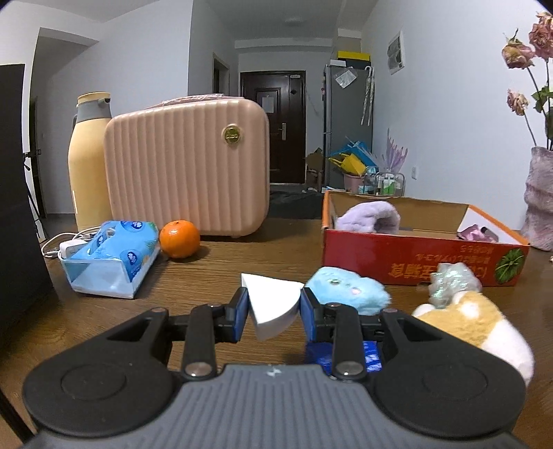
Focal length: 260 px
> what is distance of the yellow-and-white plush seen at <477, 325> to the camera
roughly 150 millimetres
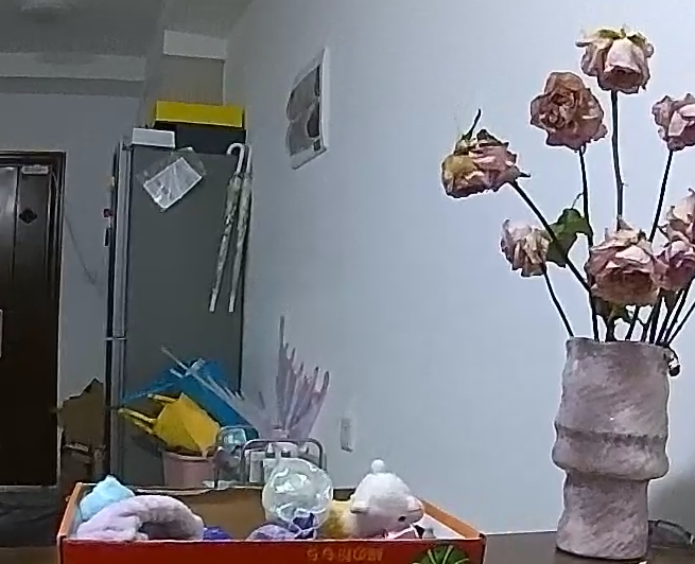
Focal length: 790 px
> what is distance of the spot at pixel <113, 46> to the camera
roughly 4430 millimetres
